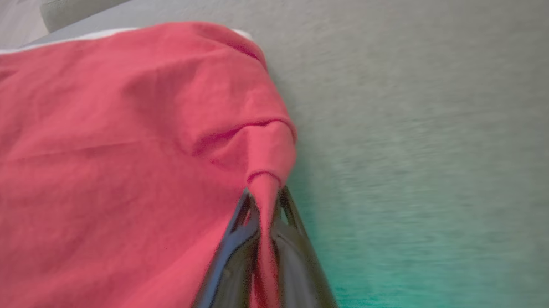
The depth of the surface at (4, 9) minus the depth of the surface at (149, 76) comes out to 158.3 centimeters.
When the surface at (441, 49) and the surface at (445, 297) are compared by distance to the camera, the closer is the surface at (445, 297).
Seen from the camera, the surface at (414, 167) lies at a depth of 12.0 centimeters.
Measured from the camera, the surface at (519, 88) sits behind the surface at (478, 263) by 2.3 centimeters.
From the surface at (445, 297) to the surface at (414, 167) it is 5.1 centimeters.
